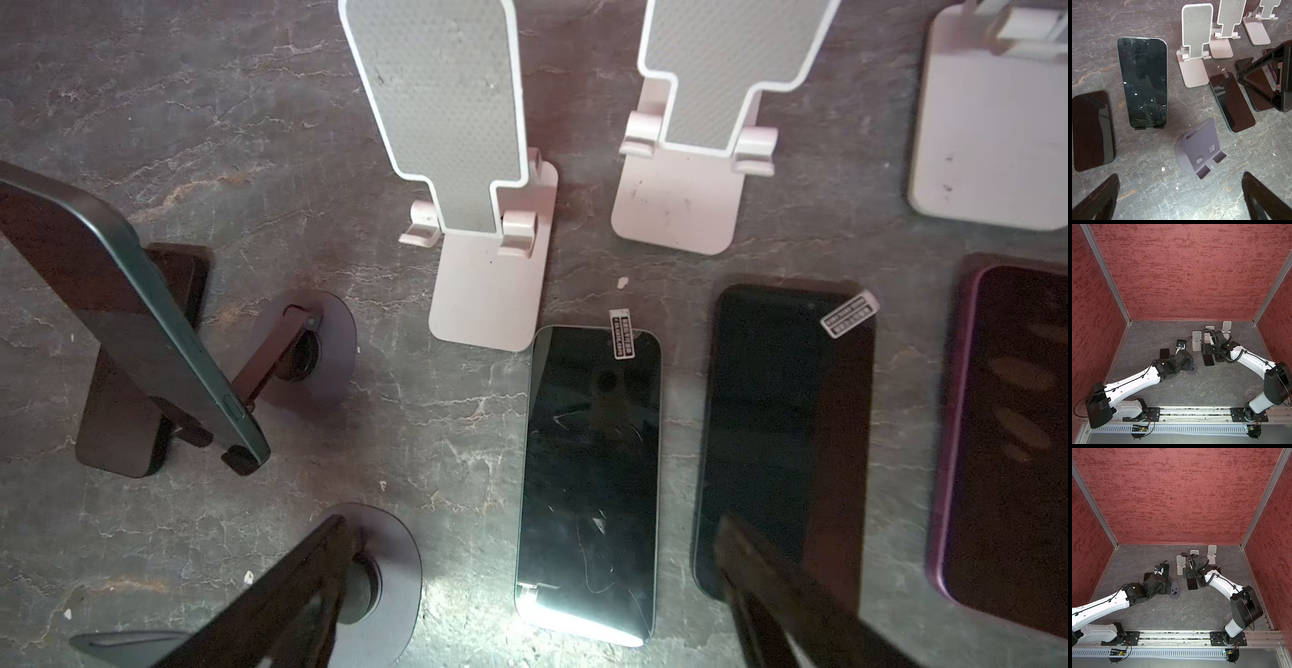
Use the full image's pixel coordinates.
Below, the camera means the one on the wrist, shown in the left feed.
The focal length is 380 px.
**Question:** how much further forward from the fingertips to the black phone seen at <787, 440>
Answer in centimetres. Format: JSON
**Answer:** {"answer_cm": 7.7}

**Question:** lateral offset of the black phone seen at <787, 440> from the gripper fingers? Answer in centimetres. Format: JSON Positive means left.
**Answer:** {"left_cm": -12.9}

